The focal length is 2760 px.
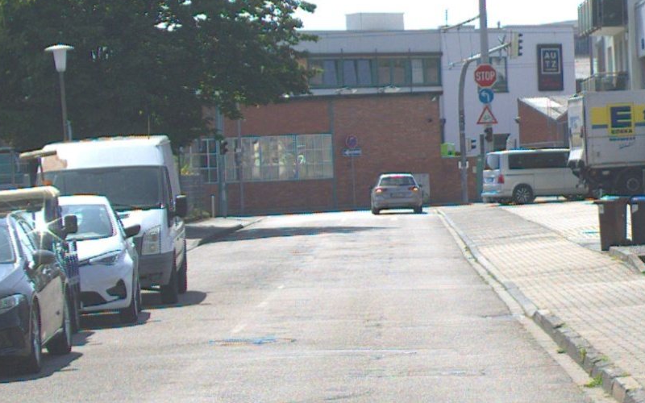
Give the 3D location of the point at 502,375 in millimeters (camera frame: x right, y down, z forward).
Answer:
(1391, 1331, 21264)

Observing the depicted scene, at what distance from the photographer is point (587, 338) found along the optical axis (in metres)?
24.8

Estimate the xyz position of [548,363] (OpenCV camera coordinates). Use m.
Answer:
(1.85, 1.32, 22.58)

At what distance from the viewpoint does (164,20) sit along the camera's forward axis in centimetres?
7930

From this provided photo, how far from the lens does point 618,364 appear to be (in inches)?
843

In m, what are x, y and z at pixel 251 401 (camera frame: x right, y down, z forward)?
(-0.49, 1.38, 19.10)

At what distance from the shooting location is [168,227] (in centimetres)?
3728

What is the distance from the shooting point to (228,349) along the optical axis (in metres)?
25.3

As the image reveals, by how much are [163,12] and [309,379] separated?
58.6 metres

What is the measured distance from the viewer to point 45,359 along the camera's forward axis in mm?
24499

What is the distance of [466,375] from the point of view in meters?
21.3

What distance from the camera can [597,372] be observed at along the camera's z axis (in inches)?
840

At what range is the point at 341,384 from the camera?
20.6m
